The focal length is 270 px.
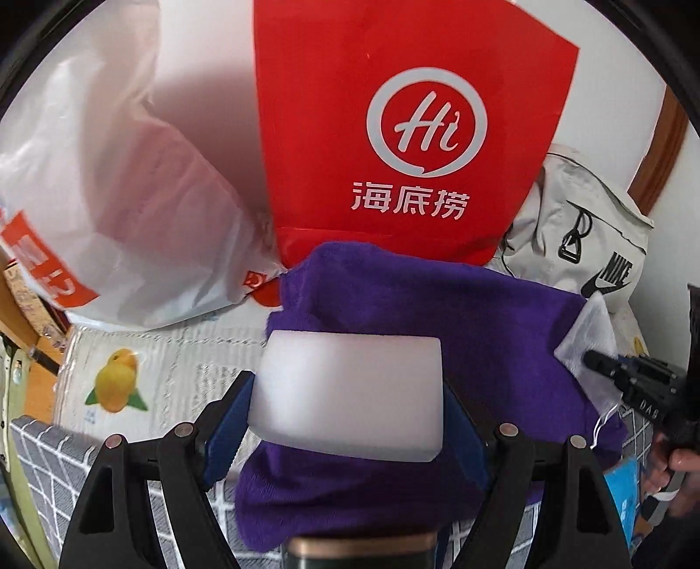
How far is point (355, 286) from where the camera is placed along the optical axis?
23.4 centimetres

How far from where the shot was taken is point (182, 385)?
0.187 metres

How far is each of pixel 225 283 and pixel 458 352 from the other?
210 mm

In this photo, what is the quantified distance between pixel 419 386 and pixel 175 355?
8.11 inches

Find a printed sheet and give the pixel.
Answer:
(118, 385)

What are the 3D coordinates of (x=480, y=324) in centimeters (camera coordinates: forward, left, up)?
(23.9, -13.2, -2.0)

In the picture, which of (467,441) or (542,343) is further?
(542,343)

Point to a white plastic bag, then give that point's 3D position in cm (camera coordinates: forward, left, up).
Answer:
(131, 197), at (10.4, 11.7, 5.8)

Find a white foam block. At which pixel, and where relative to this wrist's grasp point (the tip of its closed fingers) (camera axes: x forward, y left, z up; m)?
[350,363], offset (-0.022, -0.002, 0.010)

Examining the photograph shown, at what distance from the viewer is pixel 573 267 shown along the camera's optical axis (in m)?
0.225

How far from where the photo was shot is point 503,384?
0.207m

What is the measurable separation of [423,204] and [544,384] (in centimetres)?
21.0

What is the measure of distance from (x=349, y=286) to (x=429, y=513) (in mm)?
185

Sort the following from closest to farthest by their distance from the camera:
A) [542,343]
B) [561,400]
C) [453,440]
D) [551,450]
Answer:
[551,450] → [453,440] → [561,400] → [542,343]

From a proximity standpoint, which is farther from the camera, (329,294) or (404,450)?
(329,294)

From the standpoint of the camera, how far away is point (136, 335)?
203 mm

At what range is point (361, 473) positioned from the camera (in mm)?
140

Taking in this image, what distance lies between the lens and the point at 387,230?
0.735 feet

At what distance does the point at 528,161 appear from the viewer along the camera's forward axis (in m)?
0.158

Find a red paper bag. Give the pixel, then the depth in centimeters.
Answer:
[393,131], 15.0 centimeters

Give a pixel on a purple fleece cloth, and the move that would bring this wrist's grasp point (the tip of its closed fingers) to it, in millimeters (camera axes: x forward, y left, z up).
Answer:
(481, 315), offset (114, -136, 23)

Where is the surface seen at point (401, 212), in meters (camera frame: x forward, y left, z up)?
(0.207, -0.045, 0.075)
